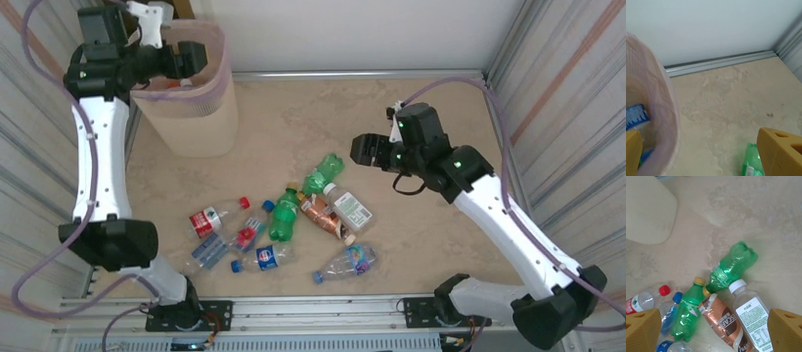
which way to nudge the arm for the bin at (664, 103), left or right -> left
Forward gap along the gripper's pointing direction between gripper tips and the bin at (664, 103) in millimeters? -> 116 mm
